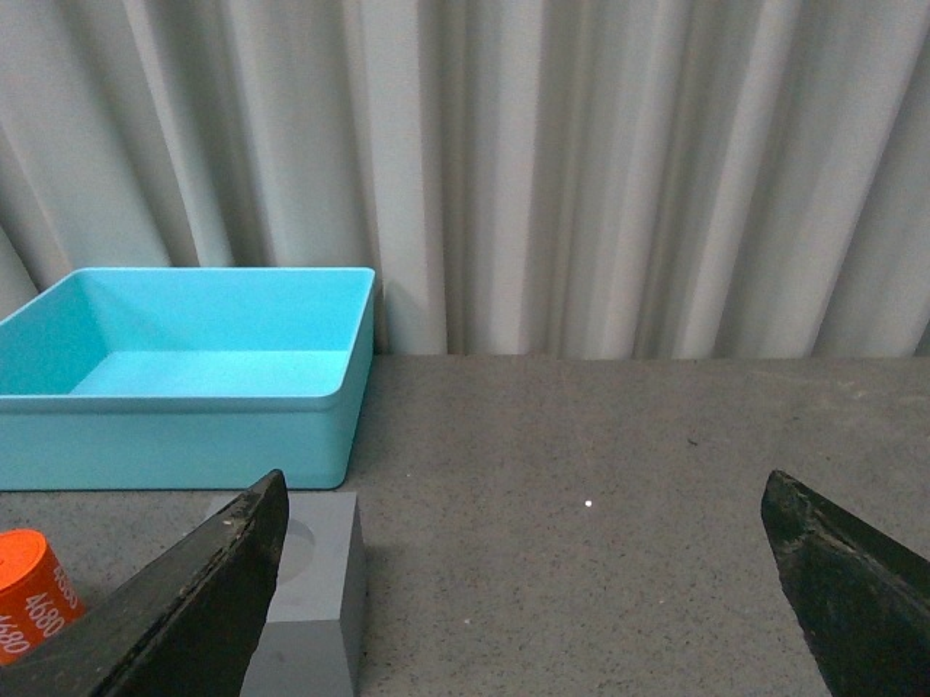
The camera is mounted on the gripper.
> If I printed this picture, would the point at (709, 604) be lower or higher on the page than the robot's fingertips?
In the picture, the point at (709, 604) appears lower than the robot's fingertips.
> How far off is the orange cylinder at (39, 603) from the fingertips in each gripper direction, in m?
That's 0.237 m to the left, 0.199 m down and 0.123 m forward.
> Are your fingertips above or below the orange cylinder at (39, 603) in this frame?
The fingertips appear above the orange cylinder at (39, 603) in the frame.
